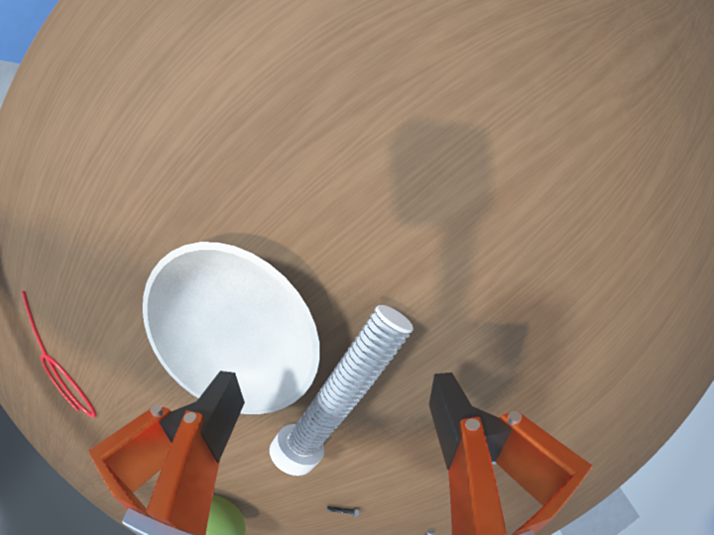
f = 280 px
**Would you say the ball at pixel (x=225, y=518) or the bolt at pixel (x=341, y=391) is farther from the camera?**
ball

**Would you say the spot at pixel (x=79, y=295) or the spot at pixel (x=418, y=16) is farther from the camera?**
spot at pixel (x=79, y=295)

**Would you say the spot at pixel (x=607, y=116) or the spot at pixel (x=43, y=284) is farther from the camera?**
spot at pixel (x=43, y=284)

